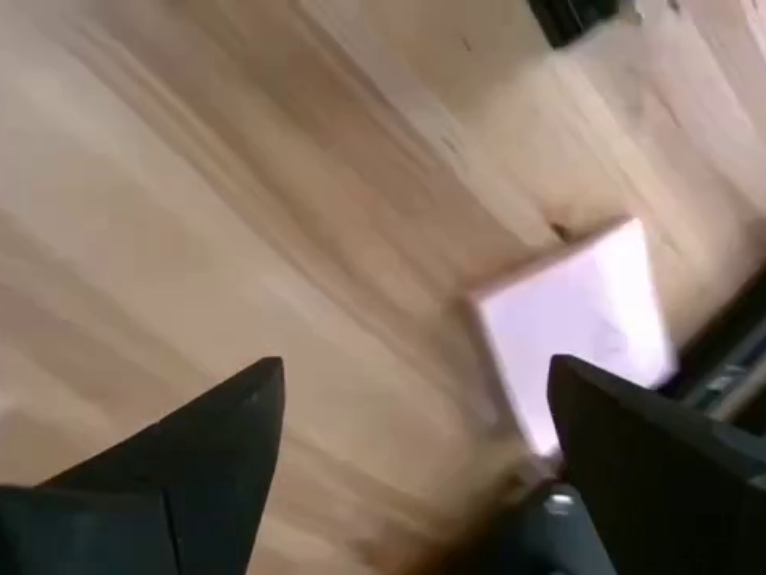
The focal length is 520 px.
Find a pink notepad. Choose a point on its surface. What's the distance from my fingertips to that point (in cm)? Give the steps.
Where the fingertips would meet: at (424, 375), depth ≈ 10.9 cm
Pink notepad: at (575, 305), depth ≈ 21.7 cm
Forward = object depth − fingertip depth = 21.7 − 10.9 = 10.8 cm
Right of the fingertips ≈ 7.4 cm
Down from the fingertips ≈ -1.1 cm
Total distance = √(forward² + right² + down²) = √(10.8² + 7.4² + (-1.1)²) = 13.1 cm
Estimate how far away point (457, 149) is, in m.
0.188
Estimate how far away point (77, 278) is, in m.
0.172
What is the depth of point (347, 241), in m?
0.189
